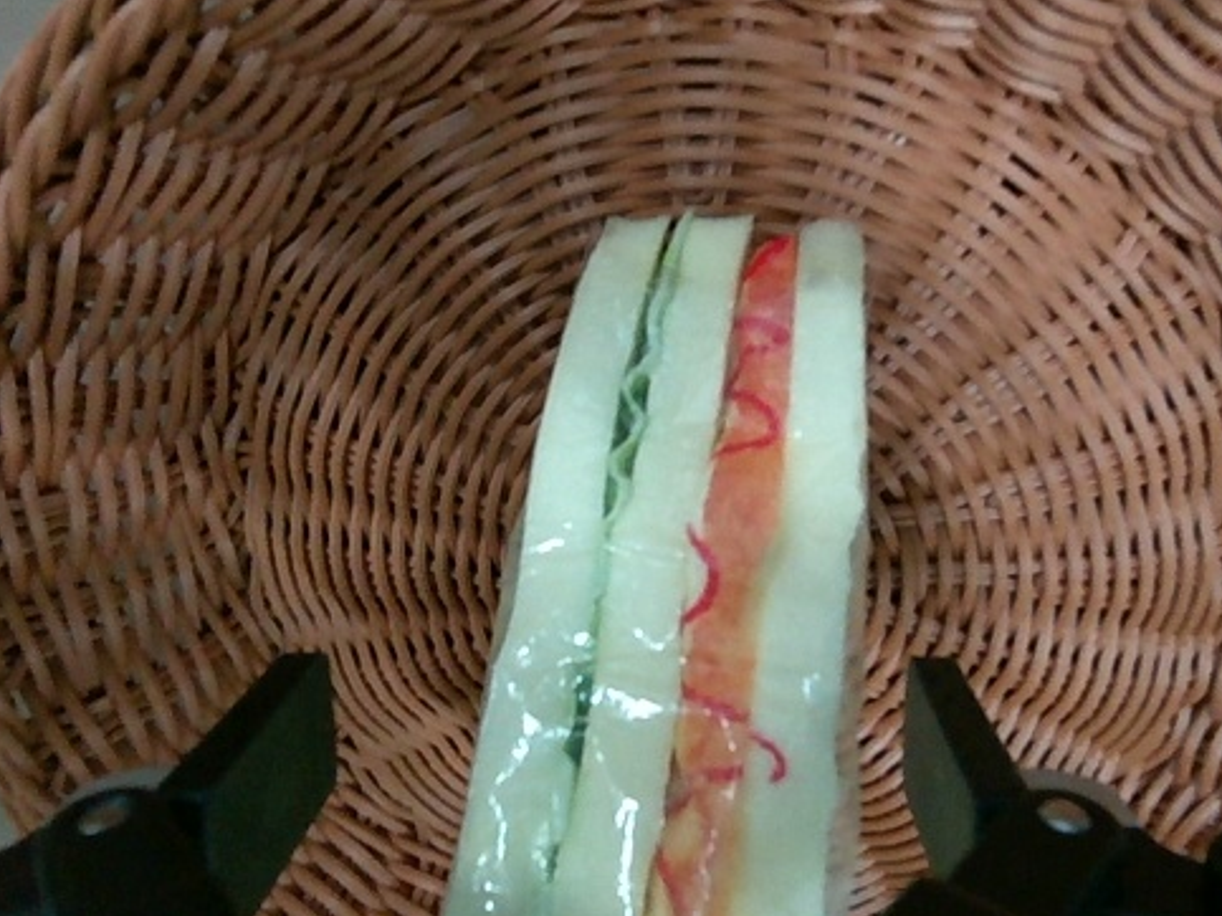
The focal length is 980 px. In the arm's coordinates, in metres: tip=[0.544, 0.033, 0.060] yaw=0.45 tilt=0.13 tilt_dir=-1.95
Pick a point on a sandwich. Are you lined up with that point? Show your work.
Sandwich: at (681, 598)
Where the gripper would land: (627, 671)
Offset right in the picture ≈ 0.011 m
Offset up in the picture ≈ 0.023 m
Picture right, in the arm's axes = (cos(yaw), sin(yaw)) = (cos(0.45), sin(0.45)) = (0.900, 0.435)
Picture up, in the arm's axes = (-sin(yaw), cos(yaw)) = (-0.435, 0.900)
Move = offset right × picture right + offset up × picture up = 0.011 × (0.900, 0.435) + 0.023 × (-0.435, 0.900) = (0.000, 0.025) m
Goal = tip + move = (0.544, 0.033) + (0.000, 0.025) = (0.544, 0.058) m
Distance to move = √(0.000² + 0.025²) = 0.025 m
Lined up (within 0.02 m)? 0.025 ≥ 0.02, so no
